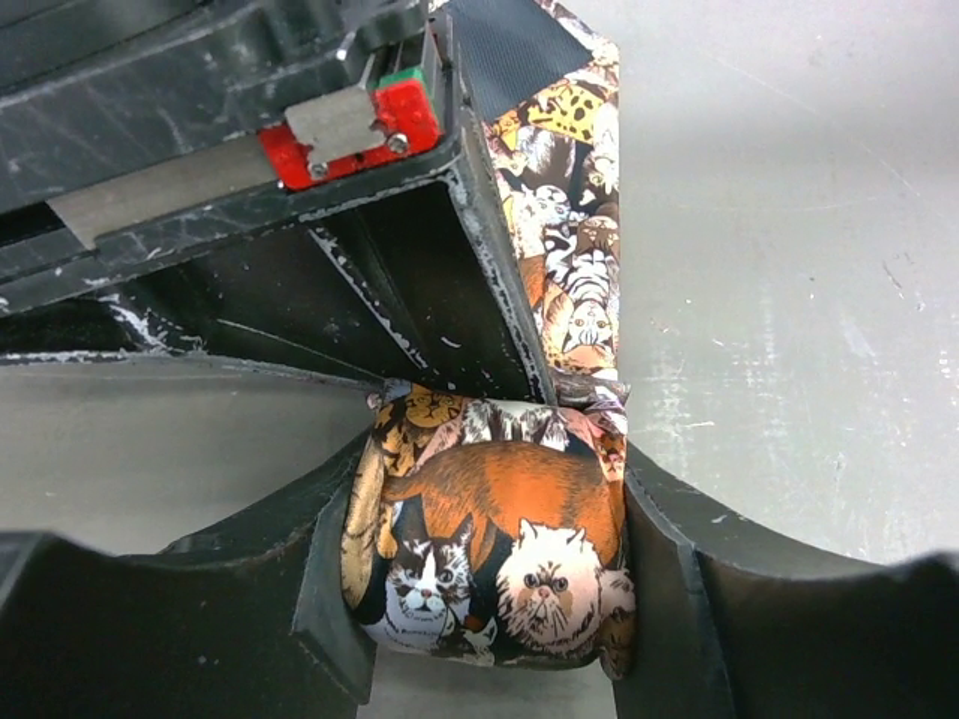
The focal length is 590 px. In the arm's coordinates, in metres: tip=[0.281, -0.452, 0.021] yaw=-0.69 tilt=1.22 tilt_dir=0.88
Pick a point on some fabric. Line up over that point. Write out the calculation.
Fabric: at (484, 545)
Going straight down, the gripper lands at: (490, 435)
Gap right in the picture ≈ 0.000 m
Gap up in the picture ≈ -0.028 m
Picture right, in the arm's axes = (cos(yaw), sin(yaw)) = (cos(-0.69), sin(-0.69)) = (0.771, -0.637)
Picture up, in the arm's axes = (-sin(yaw), cos(yaw)) = (0.637, 0.771)
Move = gap right × picture right + gap up × picture up = 0.000 × (0.771, -0.637) + (-0.028) × (0.637, 0.771) = (-0.018, -0.022) m
Goal = tip + move = (0.281, -0.452) + (-0.018, -0.022) = (0.263, -0.474) m
Distance to move = √((-0.018)² + (-0.022)²) = 0.028 m
Lined up before the move (within 0.02 m)? 0.028 ≥ 0.02, so no
